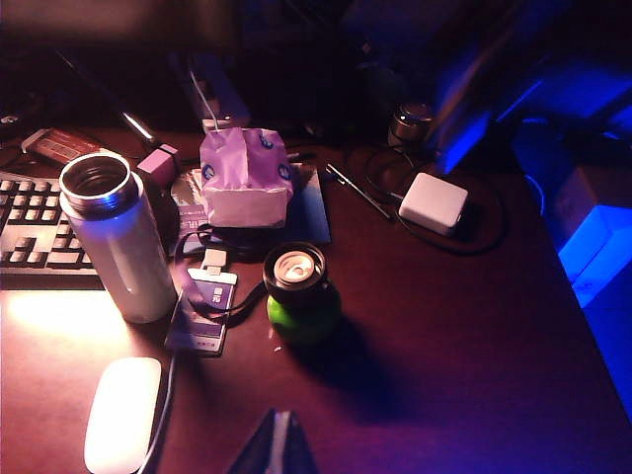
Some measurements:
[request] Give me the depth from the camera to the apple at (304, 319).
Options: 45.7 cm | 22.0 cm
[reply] 45.7 cm
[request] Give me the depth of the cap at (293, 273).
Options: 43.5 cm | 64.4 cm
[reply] 43.5 cm
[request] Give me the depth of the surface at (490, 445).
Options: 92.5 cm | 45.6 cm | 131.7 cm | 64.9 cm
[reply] 45.6 cm
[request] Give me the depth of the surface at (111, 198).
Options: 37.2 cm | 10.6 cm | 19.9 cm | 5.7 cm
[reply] 37.2 cm
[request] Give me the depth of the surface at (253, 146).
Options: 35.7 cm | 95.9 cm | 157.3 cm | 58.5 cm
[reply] 58.5 cm
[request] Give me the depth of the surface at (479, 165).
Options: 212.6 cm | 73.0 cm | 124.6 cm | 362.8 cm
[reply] 73.0 cm
